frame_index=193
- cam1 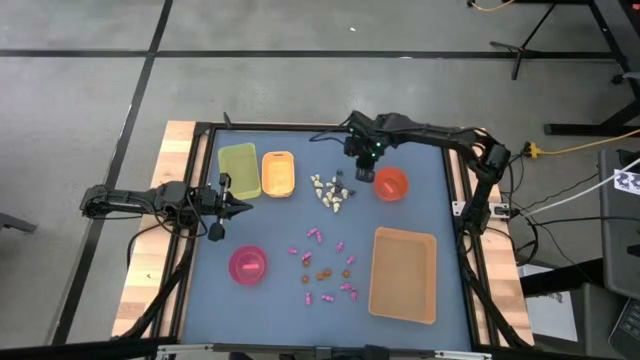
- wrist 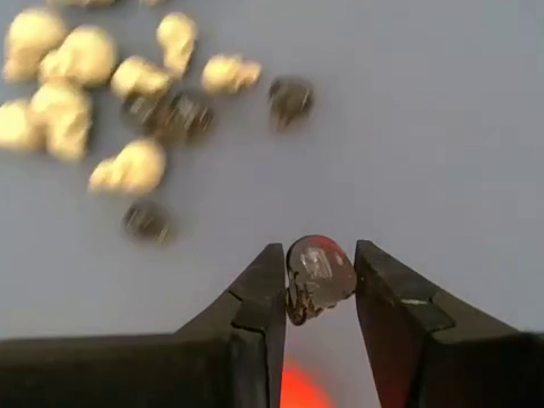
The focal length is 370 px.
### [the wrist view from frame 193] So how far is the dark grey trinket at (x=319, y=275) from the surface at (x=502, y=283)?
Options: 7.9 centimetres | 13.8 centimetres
13.8 centimetres

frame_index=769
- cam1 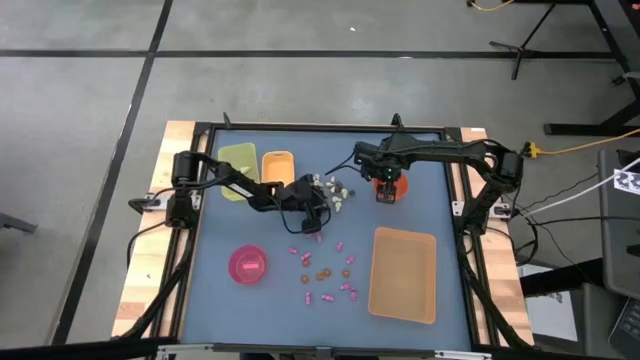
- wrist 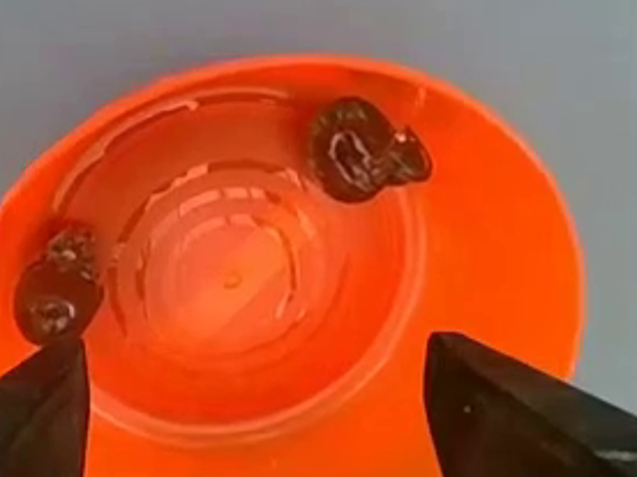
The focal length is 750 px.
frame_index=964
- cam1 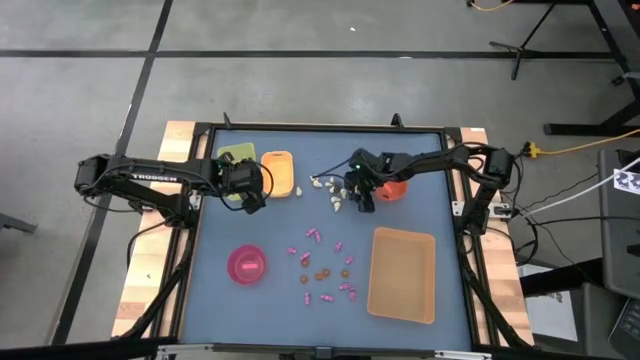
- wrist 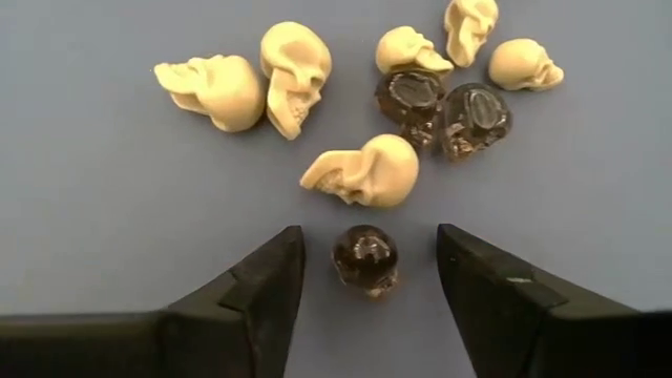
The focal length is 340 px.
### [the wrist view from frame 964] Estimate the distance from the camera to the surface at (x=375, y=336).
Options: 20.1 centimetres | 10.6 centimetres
10.6 centimetres

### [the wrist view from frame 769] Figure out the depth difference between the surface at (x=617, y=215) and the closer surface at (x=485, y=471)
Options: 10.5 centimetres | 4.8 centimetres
10.5 centimetres

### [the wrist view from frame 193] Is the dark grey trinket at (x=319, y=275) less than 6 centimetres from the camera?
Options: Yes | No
No

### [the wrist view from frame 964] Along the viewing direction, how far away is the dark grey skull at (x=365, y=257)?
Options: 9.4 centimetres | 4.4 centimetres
9.4 centimetres

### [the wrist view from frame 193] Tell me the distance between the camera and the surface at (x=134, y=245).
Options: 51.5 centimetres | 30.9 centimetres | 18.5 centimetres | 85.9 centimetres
18.5 centimetres

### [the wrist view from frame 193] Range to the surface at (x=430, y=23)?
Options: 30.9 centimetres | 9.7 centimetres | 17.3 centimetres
17.3 centimetres

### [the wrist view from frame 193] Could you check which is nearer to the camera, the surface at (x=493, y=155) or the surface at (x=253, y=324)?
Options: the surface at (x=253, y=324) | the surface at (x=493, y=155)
the surface at (x=253, y=324)

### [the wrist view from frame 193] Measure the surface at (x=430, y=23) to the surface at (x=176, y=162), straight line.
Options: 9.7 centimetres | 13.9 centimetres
13.9 centimetres

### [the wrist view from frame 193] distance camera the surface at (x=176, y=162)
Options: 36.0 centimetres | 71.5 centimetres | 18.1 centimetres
18.1 centimetres

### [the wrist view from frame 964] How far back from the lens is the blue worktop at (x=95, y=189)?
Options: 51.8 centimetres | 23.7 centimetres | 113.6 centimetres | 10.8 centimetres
10.8 centimetres

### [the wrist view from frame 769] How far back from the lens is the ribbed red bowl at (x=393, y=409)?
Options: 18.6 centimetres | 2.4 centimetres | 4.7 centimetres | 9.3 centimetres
18.6 centimetres

